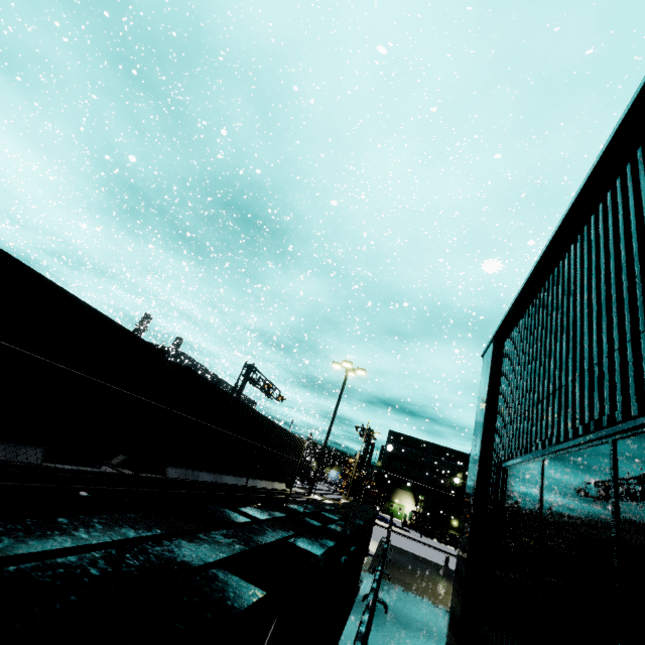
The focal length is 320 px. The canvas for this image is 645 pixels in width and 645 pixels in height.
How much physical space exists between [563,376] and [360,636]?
363cm

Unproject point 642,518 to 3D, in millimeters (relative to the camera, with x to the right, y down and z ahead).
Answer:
(2196, 1345, 2213)

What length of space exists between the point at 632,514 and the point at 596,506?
19.2 inches

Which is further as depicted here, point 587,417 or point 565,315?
point 565,315

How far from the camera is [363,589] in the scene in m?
5.20

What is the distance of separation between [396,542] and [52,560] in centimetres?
3266

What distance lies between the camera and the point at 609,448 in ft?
8.98

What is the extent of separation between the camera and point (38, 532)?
47.8 inches

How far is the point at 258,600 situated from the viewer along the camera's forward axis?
135cm

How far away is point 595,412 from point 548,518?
1535 mm

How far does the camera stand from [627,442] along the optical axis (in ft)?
8.29

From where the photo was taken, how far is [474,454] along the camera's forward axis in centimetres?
637

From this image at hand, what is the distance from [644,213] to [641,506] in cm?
231

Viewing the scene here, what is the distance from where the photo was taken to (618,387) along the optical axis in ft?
8.44

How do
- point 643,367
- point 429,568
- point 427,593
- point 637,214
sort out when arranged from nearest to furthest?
1. point 643,367
2. point 637,214
3. point 427,593
4. point 429,568

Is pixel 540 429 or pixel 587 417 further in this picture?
pixel 540 429

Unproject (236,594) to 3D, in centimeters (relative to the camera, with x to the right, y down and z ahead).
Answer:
(-35, 110, 131)

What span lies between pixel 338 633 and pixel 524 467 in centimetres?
482

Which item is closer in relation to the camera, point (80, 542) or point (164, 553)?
point (80, 542)

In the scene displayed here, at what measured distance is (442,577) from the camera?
8.68 meters

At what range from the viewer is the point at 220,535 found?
199 cm

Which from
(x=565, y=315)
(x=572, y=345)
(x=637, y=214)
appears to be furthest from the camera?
(x=565, y=315)

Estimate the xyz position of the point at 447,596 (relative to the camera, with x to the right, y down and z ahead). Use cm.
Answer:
(267, 582, 686)
